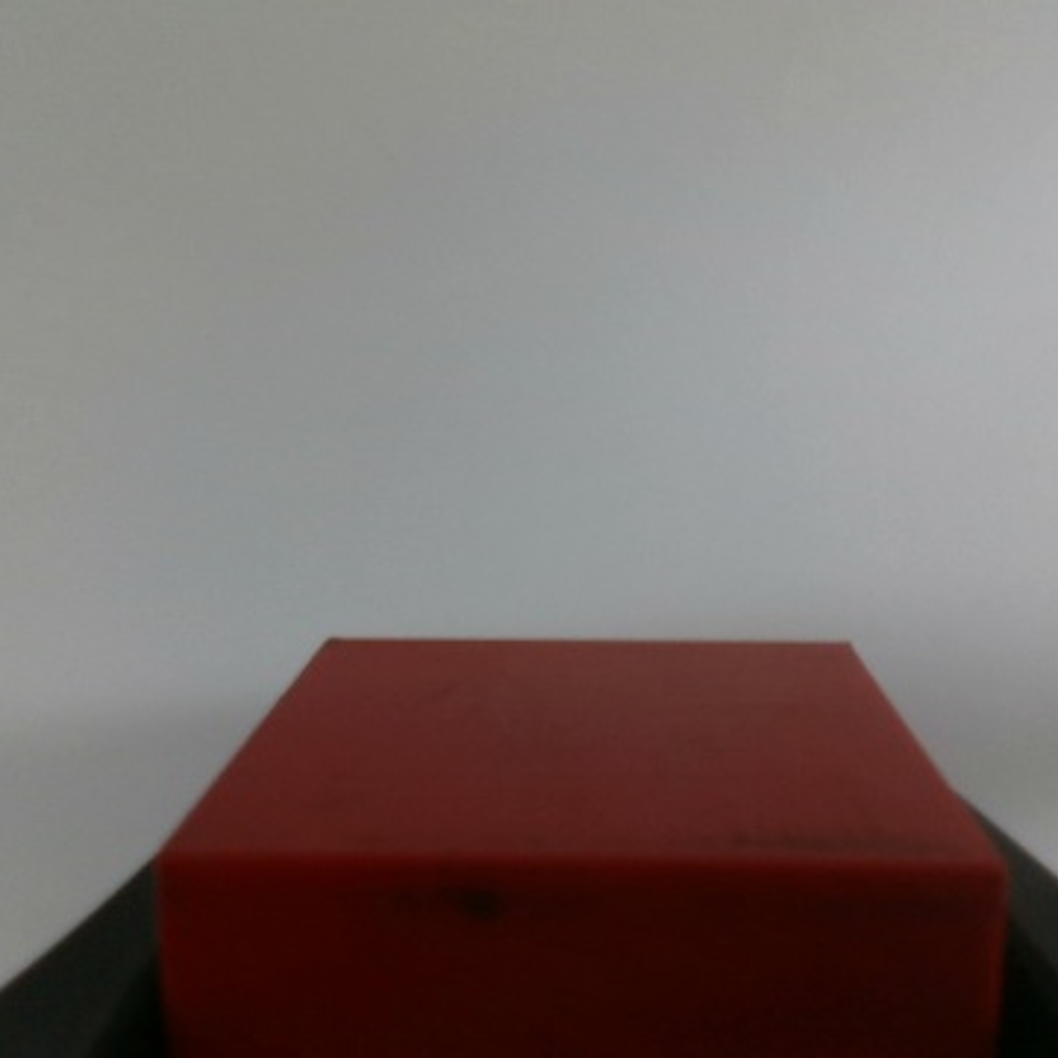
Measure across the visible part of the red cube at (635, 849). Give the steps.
Physical span ≈ 5.8 cm
Edge pixels: (166, 849), (991, 849)
Apparent span = 991 - 166 = 825 px
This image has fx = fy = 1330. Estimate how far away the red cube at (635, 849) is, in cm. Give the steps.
Distance = focal length × physical span / apparent span = 1330 × 5.8 / 825 = 9.4 cm
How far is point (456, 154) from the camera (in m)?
0.23
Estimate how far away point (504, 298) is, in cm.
22.9
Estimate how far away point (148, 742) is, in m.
0.24
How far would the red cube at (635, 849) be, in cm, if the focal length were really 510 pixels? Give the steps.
Distance = focal length × physical span / apparent span = 510 × 5.8 / 825 = 3.6 cm
